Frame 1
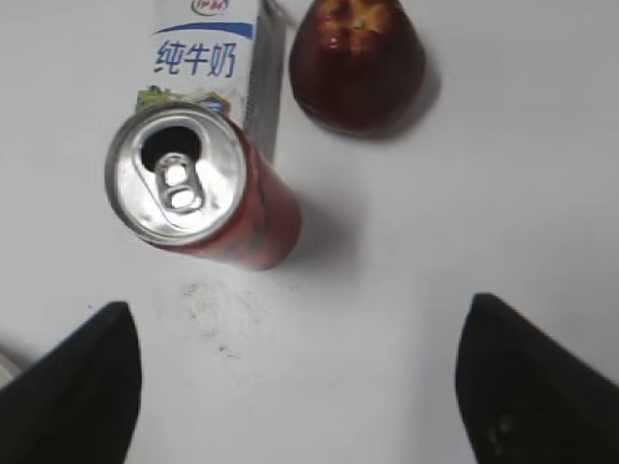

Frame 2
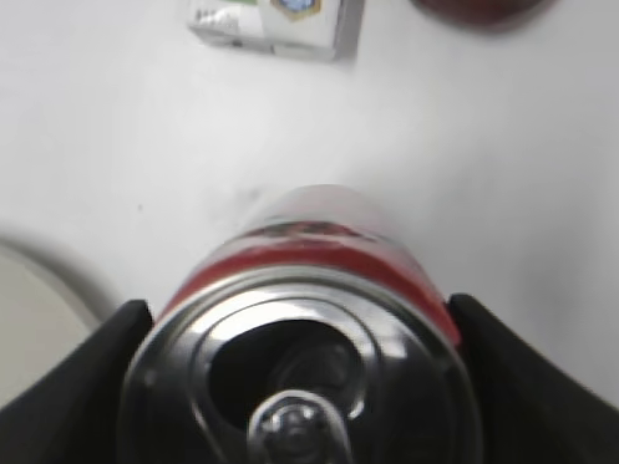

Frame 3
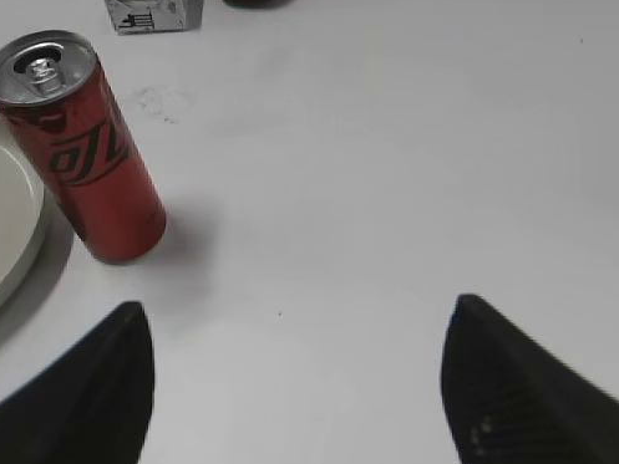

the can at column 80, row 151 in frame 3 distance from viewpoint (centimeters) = 31.1
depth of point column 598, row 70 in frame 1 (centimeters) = 33.5
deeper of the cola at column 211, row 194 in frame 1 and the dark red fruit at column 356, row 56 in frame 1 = dark red fruit
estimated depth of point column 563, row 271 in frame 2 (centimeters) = 30.0
